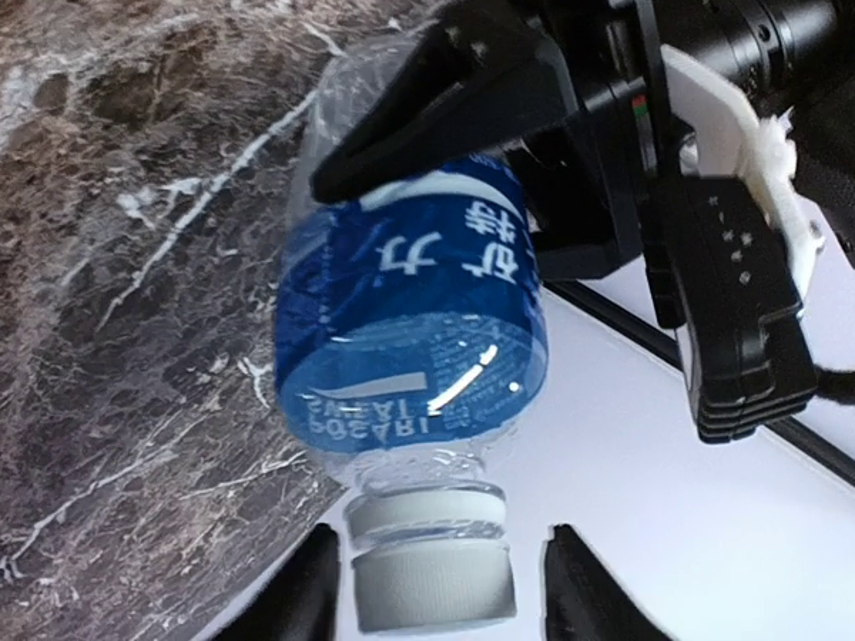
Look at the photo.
* **pre-approach gripper alignment for the bottle:** left 0.6cm; up 4.0cm
* **tool tip to the bottle along axis:** 1.7cm
* **camera depth of the white cap located at (429,583):** 6.9cm
* **sideways alignment to the white cap located at (429,583):** left 0.2cm
